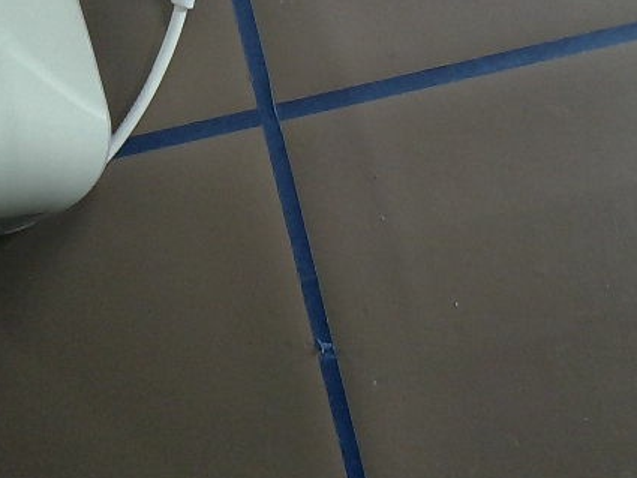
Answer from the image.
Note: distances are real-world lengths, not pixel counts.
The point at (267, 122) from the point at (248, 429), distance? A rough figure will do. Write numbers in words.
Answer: One hundred sixty-eight millimetres
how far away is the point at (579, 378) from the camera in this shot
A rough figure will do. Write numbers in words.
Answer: Three hundred eighty-two millimetres
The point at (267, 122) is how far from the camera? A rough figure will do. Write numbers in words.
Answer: Three hundred seventy millimetres
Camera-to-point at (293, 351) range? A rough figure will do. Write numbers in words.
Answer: Three hundred eighty-four millimetres
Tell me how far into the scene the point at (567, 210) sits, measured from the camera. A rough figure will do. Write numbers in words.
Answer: Three hundred seventy-two millimetres
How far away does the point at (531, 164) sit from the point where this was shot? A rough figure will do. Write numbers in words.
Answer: Three hundred sixty-nine millimetres
